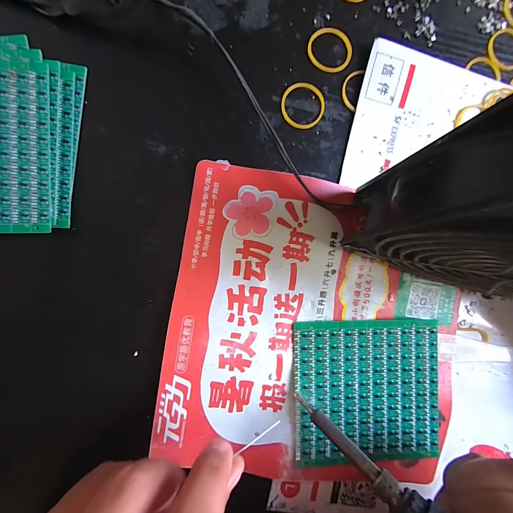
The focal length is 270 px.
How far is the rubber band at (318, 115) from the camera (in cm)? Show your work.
Edge pixels: (302, 82), (302, 130)
Actual size ≈ 3.2 cm
Size in pixels = 130 − 82 = 48 px
Distance from the camera = focal length × actual size ÷ size in pixels = 270 × 3.2 ÷ 48 = 18.0 cm
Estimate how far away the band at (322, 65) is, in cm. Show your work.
Edge pixels: (329, 27), (329, 73)
Actual size ≈ 3.1 cm
Size in pixels = 73 − 27 = 46 px
Distance from the camera = focal length × actual size ÷ size in pixels = 270 × 3.1 ÷ 46 = 18.2 cm
